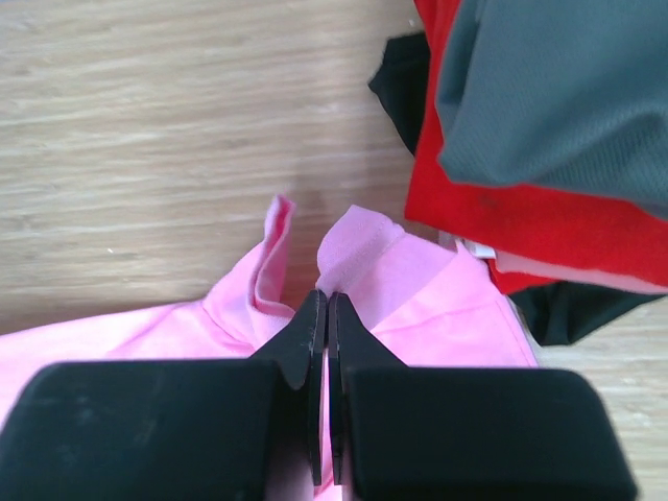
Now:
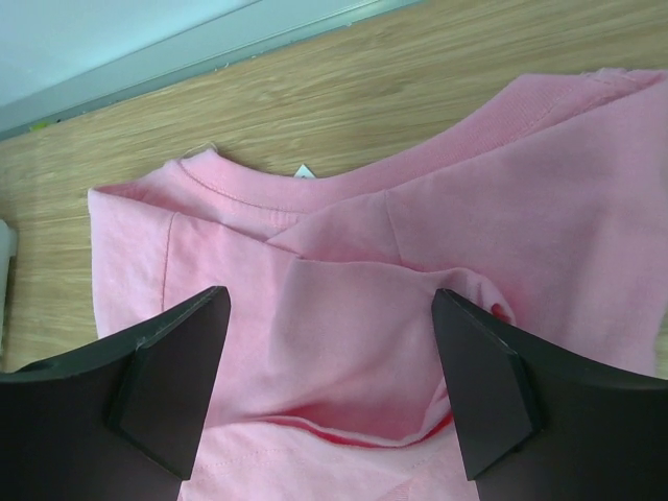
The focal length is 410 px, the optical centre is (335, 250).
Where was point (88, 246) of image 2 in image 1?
out of view
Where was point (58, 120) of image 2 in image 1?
out of view
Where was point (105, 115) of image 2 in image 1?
out of view
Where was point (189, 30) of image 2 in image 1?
out of view
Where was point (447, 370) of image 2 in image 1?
on the gripper
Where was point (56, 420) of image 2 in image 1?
on the gripper
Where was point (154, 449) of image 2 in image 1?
on the gripper
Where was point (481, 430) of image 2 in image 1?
on the gripper
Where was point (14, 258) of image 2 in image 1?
out of view
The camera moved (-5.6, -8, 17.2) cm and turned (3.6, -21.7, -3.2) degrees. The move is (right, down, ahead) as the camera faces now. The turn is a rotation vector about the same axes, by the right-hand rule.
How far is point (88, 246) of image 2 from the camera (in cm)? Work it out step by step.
Same point in image 1: out of view, so can't triangulate
Depth ≈ 26.0 cm
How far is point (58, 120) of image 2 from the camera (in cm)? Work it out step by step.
Same point in image 1: out of view, so can't triangulate
Depth ≈ 27.2 cm
